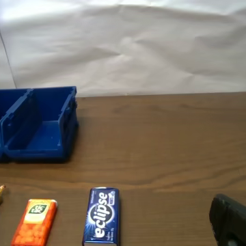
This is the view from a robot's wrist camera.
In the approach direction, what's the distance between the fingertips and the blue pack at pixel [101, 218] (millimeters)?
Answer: 102 millimeters
